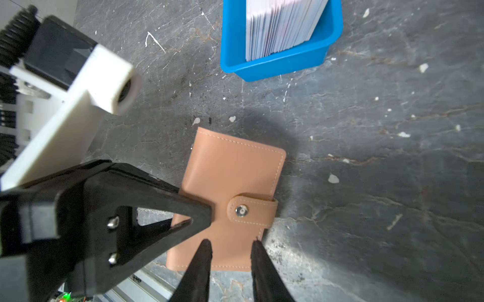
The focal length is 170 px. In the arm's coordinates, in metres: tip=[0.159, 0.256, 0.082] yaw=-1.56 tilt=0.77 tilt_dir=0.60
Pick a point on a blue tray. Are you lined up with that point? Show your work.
Blue tray: at (278, 60)
Going straight down, the gripper lands at: (261, 227)
Error right in the image: about 0.019 m
Error up in the image: about 0.129 m
Image right, in the arm's axes = (cos(yaw), sin(yaw)) = (cos(-1.56), sin(-1.56)) = (0.011, -1.000)
Image up, in the arm's axes = (-sin(yaw), cos(yaw)) = (1.000, 0.011)
Move = error right * image right + error up * image up = 0.019 * (0.011, -1.000) + 0.129 * (1.000, 0.011) = (0.129, -0.018) m
Goal = tip + move = (0.159, 0.256) + (0.129, -0.018) = (0.288, 0.238) m
Distance to move = sqrt(0.129^2 + (-0.018)^2) = 0.130 m
Lined up (within 0.02 m)? 0.130 >= 0.02, so no
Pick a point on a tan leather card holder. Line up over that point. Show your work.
Tan leather card holder: at (234, 167)
Going straight down, the gripper lands at: (261, 227)
Error right in the image: about -0.013 m
Error up in the image: about 0.045 m
Image right, in the arm's axes = (cos(yaw), sin(yaw)) = (cos(-1.56), sin(-1.56)) = (0.011, -1.000)
Image up, in the arm's axes = (-sin(yaw), cos(yaw)) = (1.000, 0.011)
Move = error right * image right + error up * image up = -0.013 * (0.011, -1.000) + 0.045 * (1.000, 0.011) = (0.045, 0.013) m
Goal = tip + move = (0.159, 0.256) + (0.045, 0.013) = (0.204, 0.269) m
Distance to move = sqrt(0.045^2 + 0.013^2) = 0.047 m
Lined up before the move (within 0.02 m)? 0.047 >= 0.02, so no
